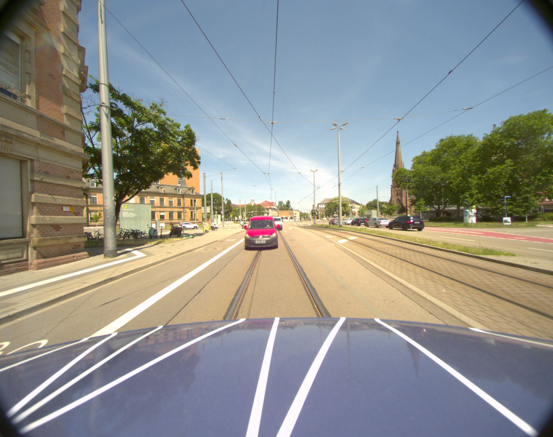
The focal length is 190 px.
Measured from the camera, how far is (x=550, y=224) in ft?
93.3

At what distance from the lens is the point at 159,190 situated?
6151 cm

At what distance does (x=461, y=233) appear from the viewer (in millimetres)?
17881

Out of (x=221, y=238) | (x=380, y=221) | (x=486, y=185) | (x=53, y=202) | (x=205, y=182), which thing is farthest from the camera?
(x=486, y=185)

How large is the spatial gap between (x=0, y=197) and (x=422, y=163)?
7337cm

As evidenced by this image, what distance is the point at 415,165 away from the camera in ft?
185

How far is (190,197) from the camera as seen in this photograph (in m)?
66.4

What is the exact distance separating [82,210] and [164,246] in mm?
5856

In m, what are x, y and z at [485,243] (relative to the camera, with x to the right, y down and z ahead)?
(12.44, 1.39, 11.65)

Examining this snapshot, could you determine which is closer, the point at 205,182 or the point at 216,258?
the point at 216,258

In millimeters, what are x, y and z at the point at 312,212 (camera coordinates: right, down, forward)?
(7882, -1835, 43333)

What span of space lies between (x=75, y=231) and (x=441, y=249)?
50.1ft

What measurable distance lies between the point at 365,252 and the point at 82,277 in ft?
33.8

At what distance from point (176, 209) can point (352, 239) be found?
63.2 metres

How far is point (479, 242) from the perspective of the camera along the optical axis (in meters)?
12.6

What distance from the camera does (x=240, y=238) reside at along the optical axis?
709 inches

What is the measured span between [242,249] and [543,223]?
44610 millimetres

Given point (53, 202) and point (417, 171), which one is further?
point (417, 171)

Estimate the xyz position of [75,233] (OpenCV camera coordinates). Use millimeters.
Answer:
(-7491, 472, 7184)

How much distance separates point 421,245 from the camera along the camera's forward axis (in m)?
10.4

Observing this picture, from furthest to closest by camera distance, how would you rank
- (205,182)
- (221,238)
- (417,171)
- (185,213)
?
(185,213) > (417,171) > (205,182) > (221,238)

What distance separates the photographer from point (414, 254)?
8318mm
